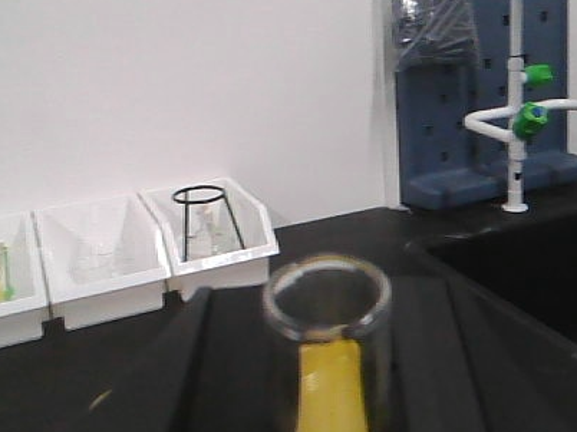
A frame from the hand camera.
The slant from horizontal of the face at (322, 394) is 64 degrees.
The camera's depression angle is 20 degrees.
